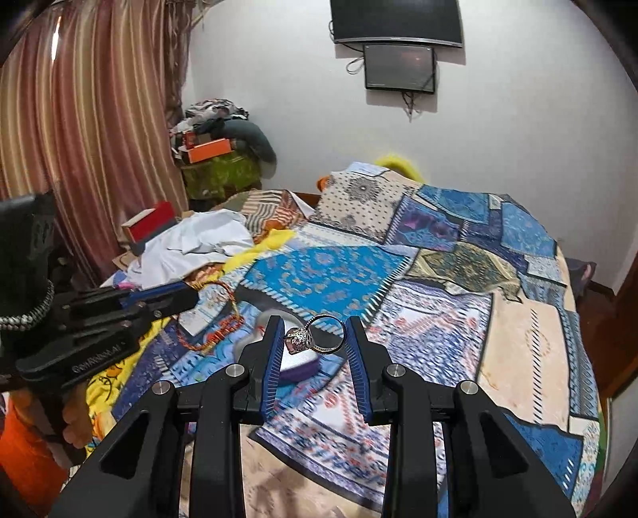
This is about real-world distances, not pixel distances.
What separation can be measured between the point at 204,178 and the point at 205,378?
1.551 metres

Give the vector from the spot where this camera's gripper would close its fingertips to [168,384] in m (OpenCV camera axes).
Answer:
(-0.049, 0.004, -0.064)

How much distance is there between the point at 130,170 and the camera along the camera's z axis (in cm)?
132.0

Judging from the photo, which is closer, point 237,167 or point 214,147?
point 214,147

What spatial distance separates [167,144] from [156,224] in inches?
33.50

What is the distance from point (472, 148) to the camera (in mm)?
1058

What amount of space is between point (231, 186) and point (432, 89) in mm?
1222

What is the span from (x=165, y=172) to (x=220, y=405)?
191.3 centimetres

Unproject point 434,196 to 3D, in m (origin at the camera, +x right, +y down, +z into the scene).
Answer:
(0.387, -0.211, 0.686)

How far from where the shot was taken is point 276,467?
0.497ft

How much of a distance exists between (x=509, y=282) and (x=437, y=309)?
0.573ft

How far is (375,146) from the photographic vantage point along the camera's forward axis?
1.355m

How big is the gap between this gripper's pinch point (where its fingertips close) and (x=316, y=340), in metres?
0.202

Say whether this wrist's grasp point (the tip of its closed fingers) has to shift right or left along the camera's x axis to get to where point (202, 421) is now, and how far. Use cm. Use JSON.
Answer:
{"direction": "left", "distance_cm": 3.2}

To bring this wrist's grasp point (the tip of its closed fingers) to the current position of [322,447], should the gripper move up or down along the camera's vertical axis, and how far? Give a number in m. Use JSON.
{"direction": "down", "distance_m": 0.118}

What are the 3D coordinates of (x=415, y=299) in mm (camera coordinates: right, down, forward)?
(158, 55, 348)

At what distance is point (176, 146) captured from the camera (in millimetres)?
1469

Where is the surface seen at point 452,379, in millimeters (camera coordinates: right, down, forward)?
(149, 121, 206)

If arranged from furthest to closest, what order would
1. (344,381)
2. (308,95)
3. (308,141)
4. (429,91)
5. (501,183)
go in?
1. (308,141)
2. (308,95)
3. (501,183)
4. (429,91)
5. (344,381)

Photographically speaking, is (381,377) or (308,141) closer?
(381,377)

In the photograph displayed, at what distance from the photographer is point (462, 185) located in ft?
3.996

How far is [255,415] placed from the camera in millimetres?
65

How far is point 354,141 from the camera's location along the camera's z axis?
4.579 ft

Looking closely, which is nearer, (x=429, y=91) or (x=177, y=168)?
(x=429, y=91)

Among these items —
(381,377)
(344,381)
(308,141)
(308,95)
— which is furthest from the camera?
(308,141)

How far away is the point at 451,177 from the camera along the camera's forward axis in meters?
1.231

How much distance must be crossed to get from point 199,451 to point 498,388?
28.5 cm
